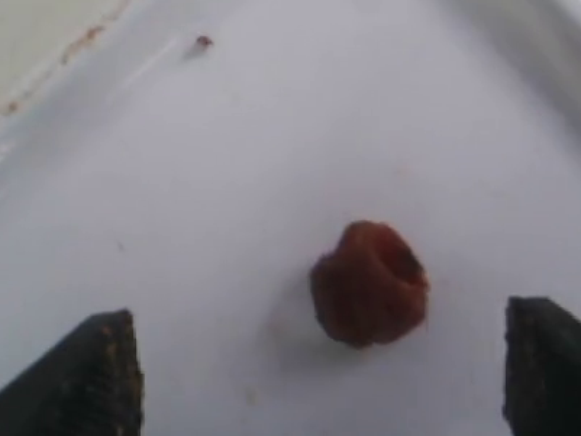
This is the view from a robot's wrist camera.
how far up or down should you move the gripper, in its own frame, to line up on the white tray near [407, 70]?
Up by 3.5 cm.

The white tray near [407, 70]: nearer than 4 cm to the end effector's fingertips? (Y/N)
N.

